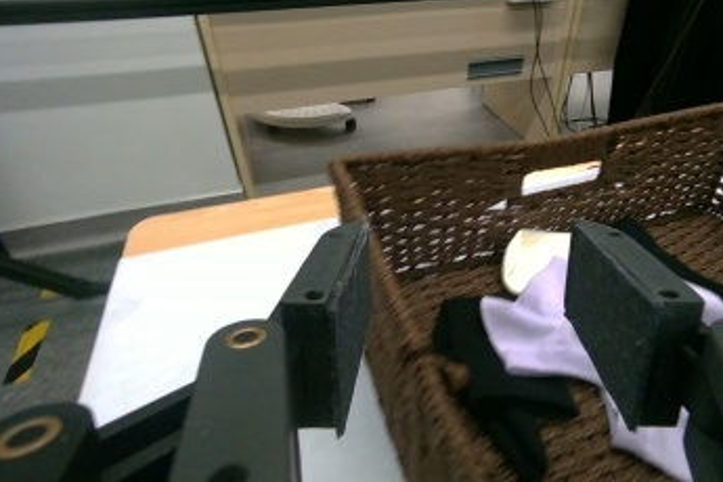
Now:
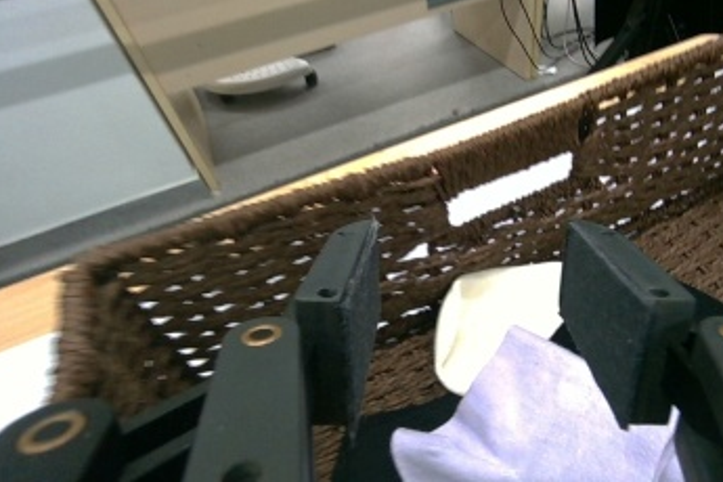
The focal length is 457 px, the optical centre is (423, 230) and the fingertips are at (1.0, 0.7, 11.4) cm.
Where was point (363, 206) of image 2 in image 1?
[479, 164]
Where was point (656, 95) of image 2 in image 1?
[655, 136]
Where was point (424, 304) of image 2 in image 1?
[492, 248]
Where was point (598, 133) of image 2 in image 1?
[617, 152]
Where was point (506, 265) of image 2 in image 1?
[549, 230]
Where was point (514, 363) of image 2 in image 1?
[556, 273]
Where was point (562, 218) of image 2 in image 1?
[588, 205]
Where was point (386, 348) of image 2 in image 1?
[465, 271]
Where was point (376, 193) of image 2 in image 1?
[487, 158]
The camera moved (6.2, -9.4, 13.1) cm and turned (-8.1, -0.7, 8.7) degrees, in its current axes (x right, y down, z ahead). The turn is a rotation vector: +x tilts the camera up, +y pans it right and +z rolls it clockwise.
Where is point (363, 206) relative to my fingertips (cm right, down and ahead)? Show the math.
Same point in image 1: (479, 164)
Lens distortion: small
With the camera's turn undone = (479, 164) rotated by (8.1, 0.7, -8.7) degrees = (471, 88)
Shift in y = 88 - 206 = -118 px
Pixels from centre = 88 - 230 = -142 px
Depth = (focal length · move down - pixels from centre · move ahead) / shift = (457 · (-9.4) - (-142) · 13.1) / (-118) = (-4295.8 - (-1860.2)) / (-118) = -2435.6 / (-118) = 20.6 cm
Right of the camera = (x - centre x) · depth / focal length = (363 - 423) · 20.6 / 457 = -2.7 cm
Down from the camera = (y - centre y) · depth / focal length = (206 - 230) · 20.6 / 457 = -1.1 cm
From the fingertips = (right, down, depth) - fingertips = (-2.7, -1.1, 20.6) - (1.0, 0.7, 11.4) = (-3.7, -1.8, 9.2) cm
Between the fingers? no
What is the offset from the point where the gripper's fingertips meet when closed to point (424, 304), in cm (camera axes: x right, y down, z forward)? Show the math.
Same point in image 1: (492, 248)
Lens distortion: small
With the camera's turn undone = (492, 248) rotated by (8.1, 0.7, -8.7) degrees = (495, 172)
Shift in y = 172 - 304 = -132 px
Pixels from centre = 172 - 230 = -58 px
Depth = (focal length · move down - pixels from centre · move ahead) / shift = (457 · (-9.4) - (-58) · 13.1) / (-132) = (-4295.8 - (-759.8)) / (-132) = -3536 / (-132) = 26.8 cm
Right of the camera = (x - centre x) · depth / focal length = (424 - 423) · 26.8 / 457 = 0.1 cm
Down from the camera = (y - centre y) · depth / focal length = (304 - 230) · 26.8 / 457 = 4.3 cm
From the fingertips = (right, down, depth) - fingertips = (0.1, 4.3, 26.8) - (1.0, 0.7, 11.4) = (-0.9, 3.6, 15.4) cm
Between the fingers? no
